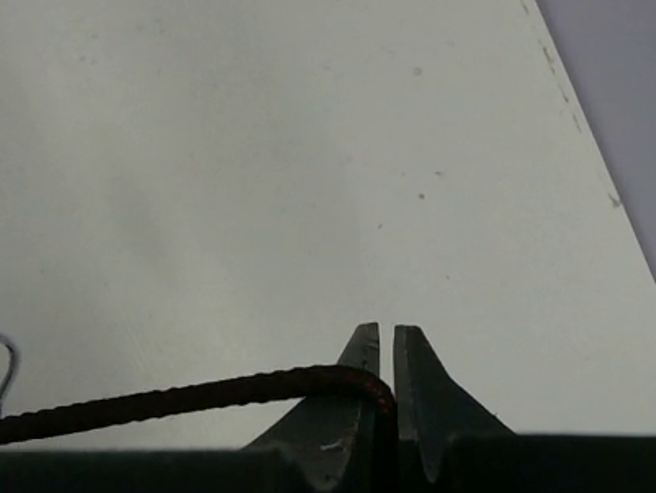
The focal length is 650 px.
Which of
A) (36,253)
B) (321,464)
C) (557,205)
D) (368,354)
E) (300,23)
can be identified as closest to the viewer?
(321,464)

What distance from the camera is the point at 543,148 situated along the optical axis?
1.909 ft

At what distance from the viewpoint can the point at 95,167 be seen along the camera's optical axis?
447 millimetres

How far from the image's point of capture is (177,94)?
18.56 inches

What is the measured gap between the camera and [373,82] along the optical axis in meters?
0.53

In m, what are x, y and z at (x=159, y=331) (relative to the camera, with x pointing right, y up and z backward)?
(-0.113, -0.058, -0.450)

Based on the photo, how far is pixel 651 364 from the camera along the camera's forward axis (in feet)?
1.97

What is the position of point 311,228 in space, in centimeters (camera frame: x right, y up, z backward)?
(-1.2, 1.4, -49.5)

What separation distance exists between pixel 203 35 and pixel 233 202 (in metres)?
0.13

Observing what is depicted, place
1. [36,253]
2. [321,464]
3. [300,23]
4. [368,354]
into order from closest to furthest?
1. [321,464]
2. [368,354]
3. [36,253]
4. [300,23]

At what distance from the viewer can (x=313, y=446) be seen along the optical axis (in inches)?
3.20

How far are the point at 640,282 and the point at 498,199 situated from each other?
0.18 metres

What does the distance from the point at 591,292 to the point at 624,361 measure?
7.5cm

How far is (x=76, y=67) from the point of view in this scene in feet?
1.48

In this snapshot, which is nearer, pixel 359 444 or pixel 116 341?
pixel 359 444

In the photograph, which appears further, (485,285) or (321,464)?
(485,285)

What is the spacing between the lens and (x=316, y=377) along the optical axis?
107 millimetres

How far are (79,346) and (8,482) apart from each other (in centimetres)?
42.5

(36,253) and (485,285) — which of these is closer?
(36,253)

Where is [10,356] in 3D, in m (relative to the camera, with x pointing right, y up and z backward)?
(-0.195, -0.068, -0.418)

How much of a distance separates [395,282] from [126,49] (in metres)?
0.26

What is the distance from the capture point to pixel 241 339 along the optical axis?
0.47 meters

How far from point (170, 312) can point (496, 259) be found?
27.3 cm
